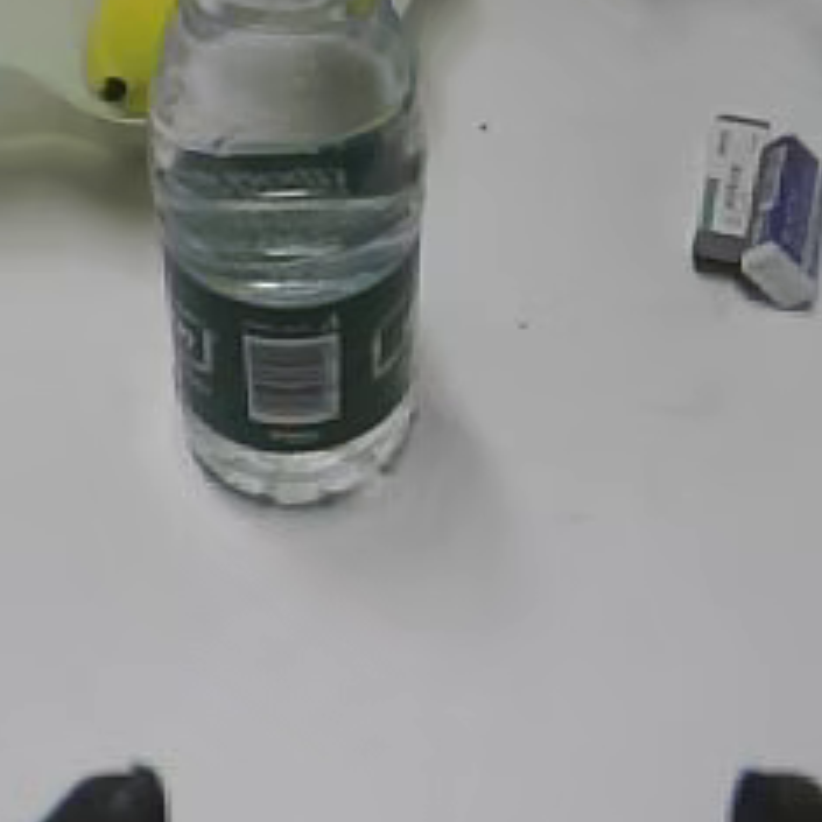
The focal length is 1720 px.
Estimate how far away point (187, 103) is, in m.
0.333
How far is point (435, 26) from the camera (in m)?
0.537
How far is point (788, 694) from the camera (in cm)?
39.4
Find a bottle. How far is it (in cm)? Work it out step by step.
Location: (288, 148)
Endpoints: (152, 146), (421, 146)
Span in the image = 421 - 152 = 269 px
Physical span ~ 5.4 cm
Depth = focal length * physical span / span in the image = 1720 * 5.4 / 269 = 34.5 cm
